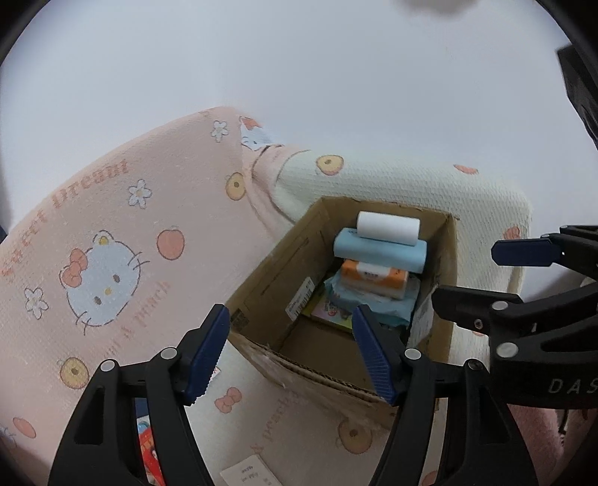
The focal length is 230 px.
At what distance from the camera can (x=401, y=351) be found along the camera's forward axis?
2.86 inches

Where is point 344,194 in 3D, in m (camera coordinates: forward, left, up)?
(0.397, -0.086, 0.098)

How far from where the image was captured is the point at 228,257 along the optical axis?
469mm

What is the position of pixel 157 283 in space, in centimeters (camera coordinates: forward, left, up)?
(36.4, 25.4, -6.1)

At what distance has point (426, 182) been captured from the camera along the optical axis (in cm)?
32.0

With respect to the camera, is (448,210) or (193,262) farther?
(193,262)

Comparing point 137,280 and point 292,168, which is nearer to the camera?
point 137,280

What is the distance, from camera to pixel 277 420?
27.2 cm

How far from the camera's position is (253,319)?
28.6 centimetres

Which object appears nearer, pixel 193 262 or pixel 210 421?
pixel 210 421

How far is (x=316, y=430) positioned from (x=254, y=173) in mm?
481

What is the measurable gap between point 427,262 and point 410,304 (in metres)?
0.09

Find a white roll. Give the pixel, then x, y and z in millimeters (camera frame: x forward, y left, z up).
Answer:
(389,228), at (325, -138, 32)

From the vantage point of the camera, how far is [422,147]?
0.35 meters

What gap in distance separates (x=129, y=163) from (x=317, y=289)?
1.367 ft

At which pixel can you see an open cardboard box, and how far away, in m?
[262,295], 0.295 m

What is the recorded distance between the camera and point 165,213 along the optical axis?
0.38 metres

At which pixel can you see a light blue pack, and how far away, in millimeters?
(378, 254), 335 millimeters

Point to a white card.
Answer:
(250, 473)

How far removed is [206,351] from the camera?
0.254 feet

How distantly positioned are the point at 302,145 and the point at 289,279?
31.4 cm
